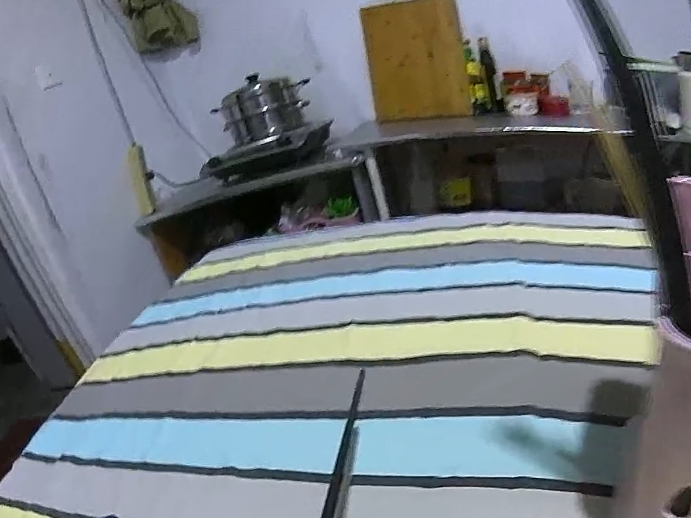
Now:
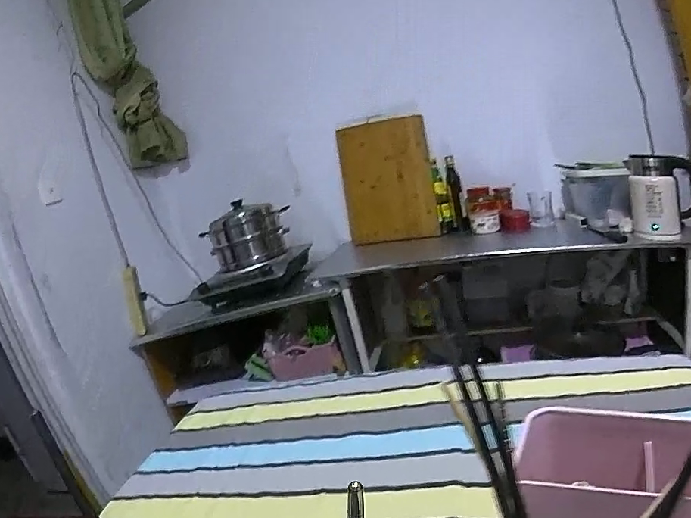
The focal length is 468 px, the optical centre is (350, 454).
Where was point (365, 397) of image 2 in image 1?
[398, 237]
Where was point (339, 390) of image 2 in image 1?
[366, 233]
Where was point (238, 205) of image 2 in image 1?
[253, 79]
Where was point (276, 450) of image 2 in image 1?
[293, 289]
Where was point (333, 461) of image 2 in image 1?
[363, 295]
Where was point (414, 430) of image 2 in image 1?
[462, 265]
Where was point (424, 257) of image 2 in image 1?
[457, 129]
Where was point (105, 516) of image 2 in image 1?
[88, 376]
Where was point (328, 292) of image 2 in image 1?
[351, 161]
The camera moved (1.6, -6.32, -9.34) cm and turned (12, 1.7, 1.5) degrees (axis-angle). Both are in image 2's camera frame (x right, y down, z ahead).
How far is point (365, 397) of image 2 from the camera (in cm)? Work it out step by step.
Match in image 1: (398, 237)
Lens distortion: too large to triangulate
Depth: about 62.2 cm
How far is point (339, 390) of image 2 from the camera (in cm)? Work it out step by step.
Match in image 1: (366, 233)
Lens distortion: too large to triangulate
Depth: about 65.7 cm
